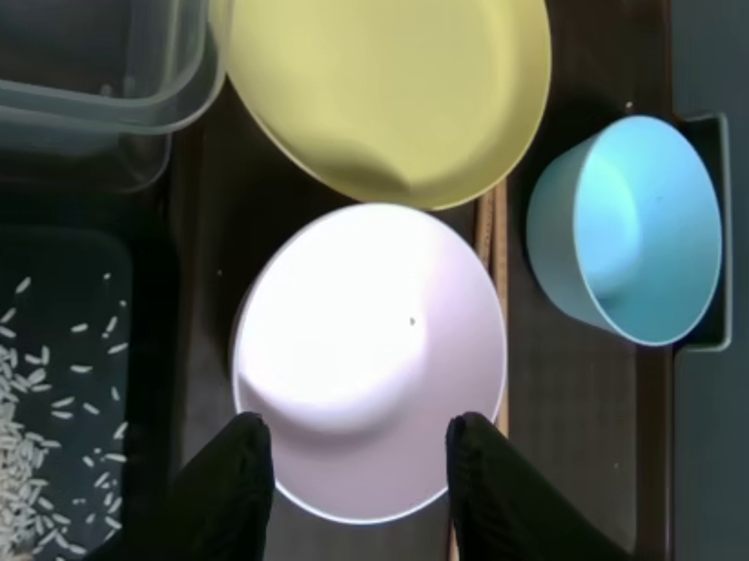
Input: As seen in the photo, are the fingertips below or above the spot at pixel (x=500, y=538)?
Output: Above.
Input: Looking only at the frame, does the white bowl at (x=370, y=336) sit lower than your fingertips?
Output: No.
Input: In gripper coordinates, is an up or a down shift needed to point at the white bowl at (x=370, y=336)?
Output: Down.
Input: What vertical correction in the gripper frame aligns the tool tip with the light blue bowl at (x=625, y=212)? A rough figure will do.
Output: 0.07m down.
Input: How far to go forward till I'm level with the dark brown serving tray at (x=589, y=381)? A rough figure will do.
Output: 0.20m.
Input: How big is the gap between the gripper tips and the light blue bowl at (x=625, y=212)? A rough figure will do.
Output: 0.31m.
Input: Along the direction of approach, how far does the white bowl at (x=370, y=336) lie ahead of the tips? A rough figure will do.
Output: 0.16m.
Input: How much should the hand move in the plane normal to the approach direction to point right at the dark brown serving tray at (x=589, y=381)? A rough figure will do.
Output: 0.13m to the right / 0.15m down.
